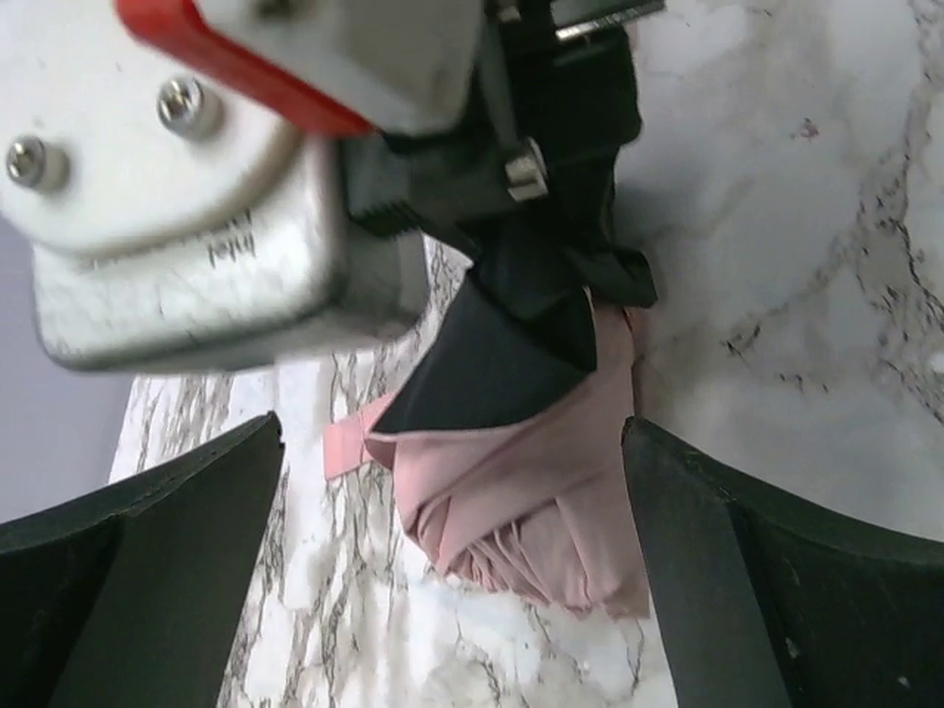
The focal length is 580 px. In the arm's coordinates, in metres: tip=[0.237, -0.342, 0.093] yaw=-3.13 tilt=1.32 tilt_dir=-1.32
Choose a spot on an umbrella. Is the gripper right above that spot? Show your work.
Umbrella: at (549, 486)
Going straight down, the gripper lands at: (474, 439)
Offset right in the image ≈ 0.009 m
Offset up in the image ≈ -0.011 m
Image right, in the arm's axes = (cos(yaw), sin(yaw)) = (cos(-3.13), sin(-3.13)) = (-1.000, -0.012)
Image up, in the arm's axes = (-sin(yaw), cos(yaw)) = (0.012, -1.000)
Move = offset right × image right + offset up × image up = 0.009 × (-1.000, -0.012) + (-0.011) × (0.012, -1.000) = (-0.009, 0.011) m
Target = tip + move = (0.237, -0.342) + (-0.009, 0.011) = (0.228, -0.331) m
Length of the move = √((-0.009)² + 0.011²) = 0.014 m
Lined up (within 0.02 m)? 0.014 < 0.02, so yes
